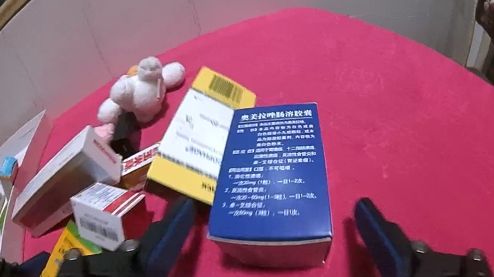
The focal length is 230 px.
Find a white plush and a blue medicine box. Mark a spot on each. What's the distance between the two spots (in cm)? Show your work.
White plush: at (140, 93), depth ≈ 19.6 cm
Blue medicine box: at (270, 215), depth ≈ 8.7 cm
Difference in the image plane ≈ 15.3 cm
Depth difference = 19.6 - 8.7 = 10.9 cm
Total distance = √(difference in the image plane² + depth difference²) = √(15.3² + 10.9²) = 18.8 cm
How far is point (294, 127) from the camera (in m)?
0.119
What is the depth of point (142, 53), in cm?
35.7
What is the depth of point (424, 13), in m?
0.718
